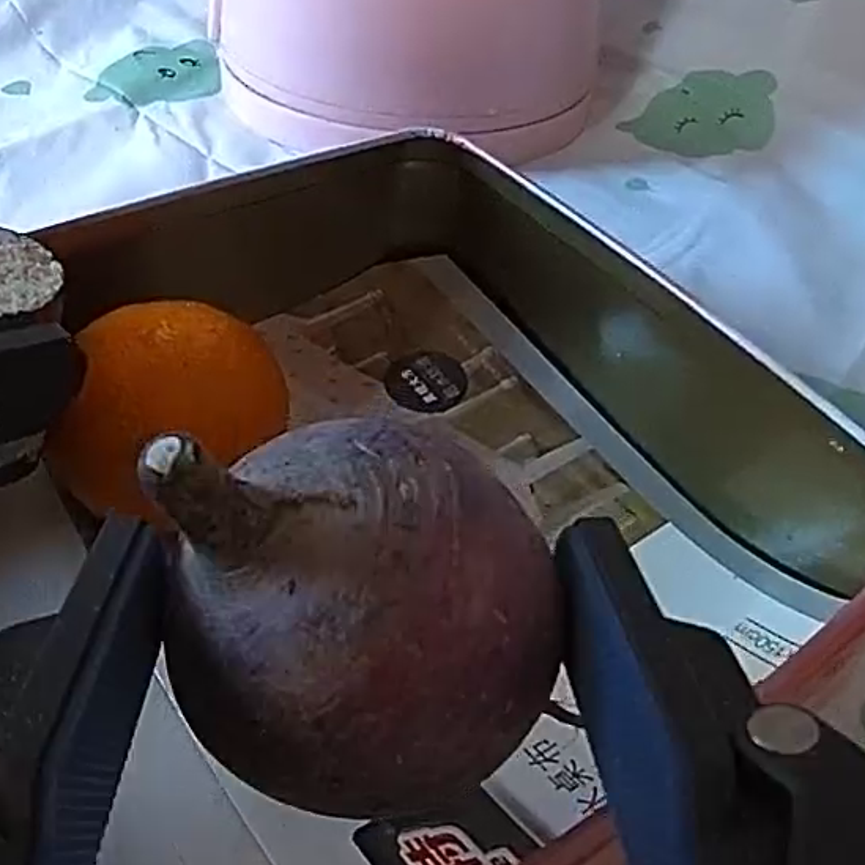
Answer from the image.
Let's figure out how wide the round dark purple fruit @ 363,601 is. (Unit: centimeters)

4.4 cm

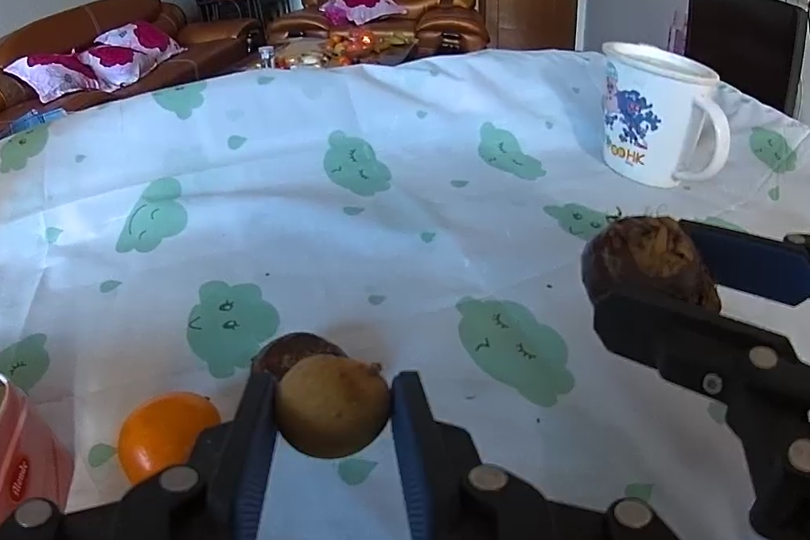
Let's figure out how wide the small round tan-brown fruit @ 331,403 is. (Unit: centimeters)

2.6 cm

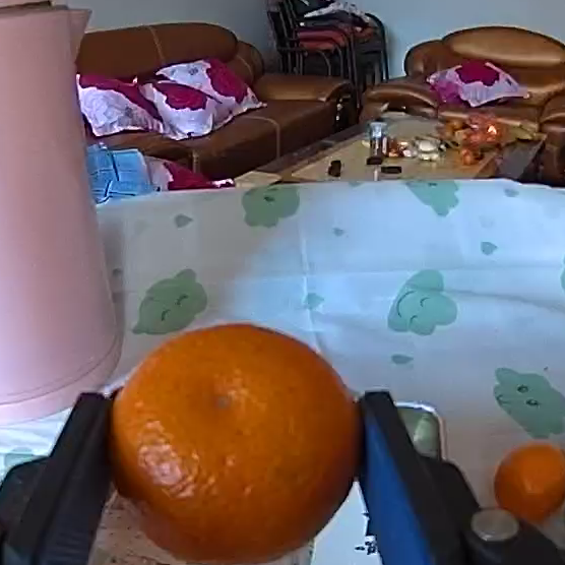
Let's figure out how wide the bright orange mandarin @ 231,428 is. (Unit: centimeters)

4.3 cm

